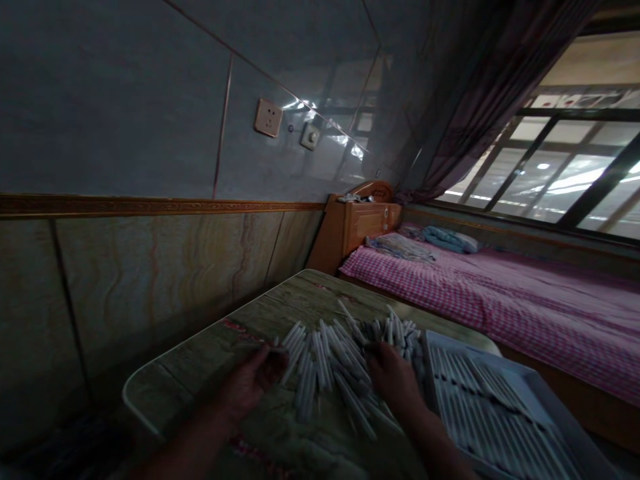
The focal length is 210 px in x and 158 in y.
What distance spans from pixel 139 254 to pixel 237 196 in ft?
1.007

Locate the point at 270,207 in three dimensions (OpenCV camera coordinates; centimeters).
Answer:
(-17.8, -15.4, 73.4)

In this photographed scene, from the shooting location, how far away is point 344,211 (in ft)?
3.435

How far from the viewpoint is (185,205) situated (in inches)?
18.85

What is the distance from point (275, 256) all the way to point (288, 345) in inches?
20.94

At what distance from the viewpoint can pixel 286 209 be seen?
2.713 ft

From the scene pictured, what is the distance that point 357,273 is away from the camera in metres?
1.037

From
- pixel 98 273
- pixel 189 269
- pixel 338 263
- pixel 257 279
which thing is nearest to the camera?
pixel 98 273

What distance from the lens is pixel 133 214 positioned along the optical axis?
40.7cm

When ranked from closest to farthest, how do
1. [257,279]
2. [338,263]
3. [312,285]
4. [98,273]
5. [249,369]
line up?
[249,369] → [98,273] → [312,285] → [257,279] → [338,263]

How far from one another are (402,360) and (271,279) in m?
0.730

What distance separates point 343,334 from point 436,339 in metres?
0.262

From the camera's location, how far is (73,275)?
1.234 ft

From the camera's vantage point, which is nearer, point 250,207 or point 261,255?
point 250,207

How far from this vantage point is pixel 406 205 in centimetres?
246.9

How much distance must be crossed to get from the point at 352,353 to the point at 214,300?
1.752ft

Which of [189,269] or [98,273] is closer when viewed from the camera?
[98,273]

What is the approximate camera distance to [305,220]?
3.334 feet

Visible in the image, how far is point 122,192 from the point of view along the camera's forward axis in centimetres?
36.8

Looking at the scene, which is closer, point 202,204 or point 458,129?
point 202,204

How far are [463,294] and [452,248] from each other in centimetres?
118.6

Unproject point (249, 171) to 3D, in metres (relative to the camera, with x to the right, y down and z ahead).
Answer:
(-0.203, -0.262, 0.582)

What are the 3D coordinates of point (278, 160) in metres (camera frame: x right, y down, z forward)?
(-0.134, -0.340, 0.657)
